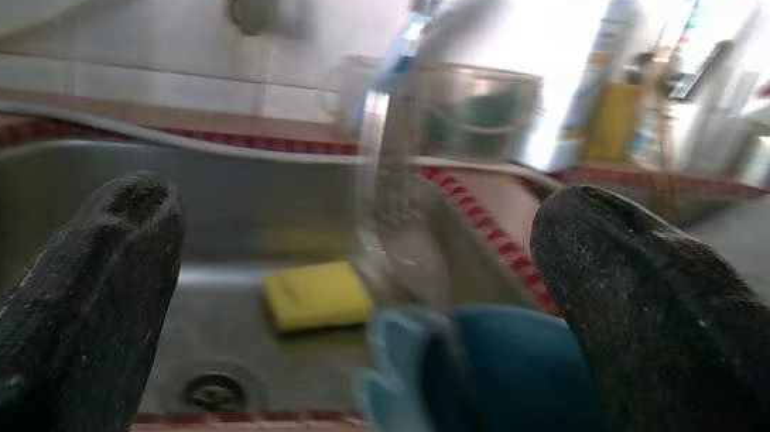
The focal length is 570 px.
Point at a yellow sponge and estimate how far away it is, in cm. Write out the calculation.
Position in the image: (315, 297)
Endpoints: (269, 305), (365, 290)
Apparent size = sqrt((365 - 269)**2 + (305 - 290)**2) = 97 px
Physical size ~ 9.6 cm
Distance = focal length * physical size / apparent size = 570 * 9.6 / 97 = 56.4 cm
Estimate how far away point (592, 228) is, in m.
0.085
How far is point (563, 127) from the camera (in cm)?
56.8
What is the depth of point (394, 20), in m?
0.594
